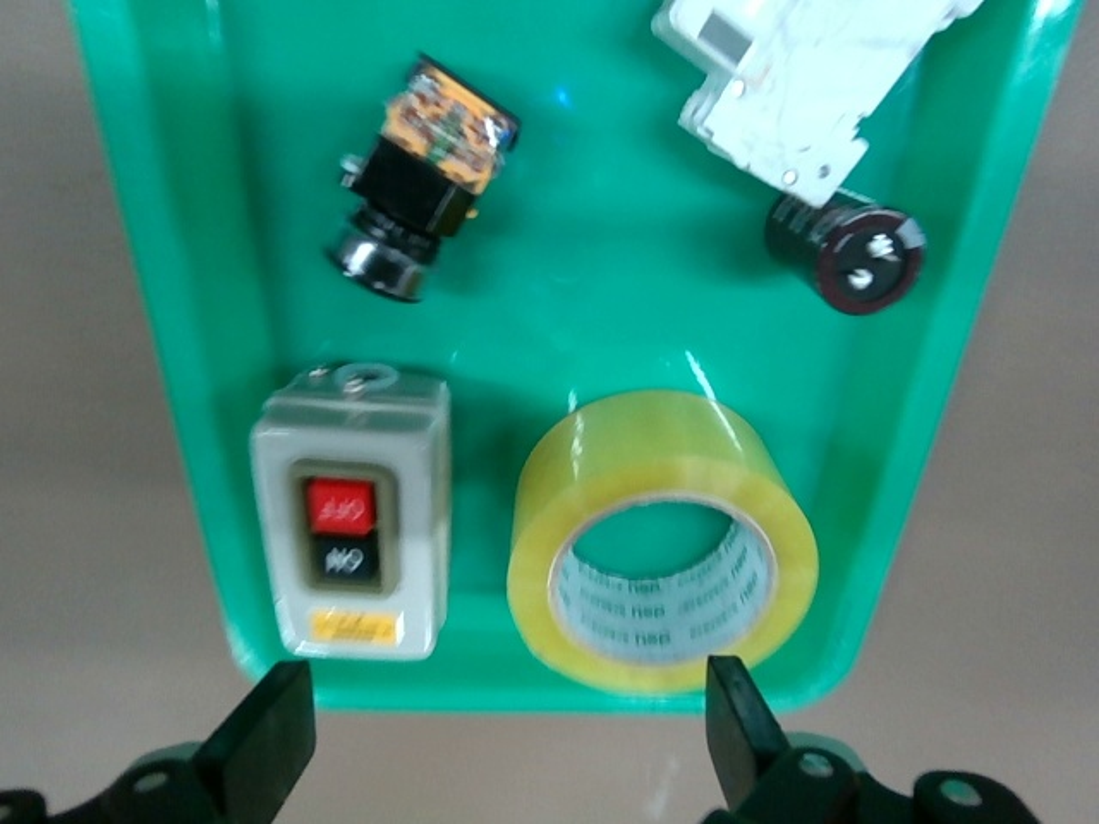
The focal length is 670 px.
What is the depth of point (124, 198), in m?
0.191
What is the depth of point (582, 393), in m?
0.254
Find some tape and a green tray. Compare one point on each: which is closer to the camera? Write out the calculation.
Tape: pixel (612, 630), depth ≈ 26.7 cm
Green tray: pixel (612, 270), depth ≈ 23.1 cm
Compare the depths: 23.1 < 26.7
Closer: green tray
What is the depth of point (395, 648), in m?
0.243
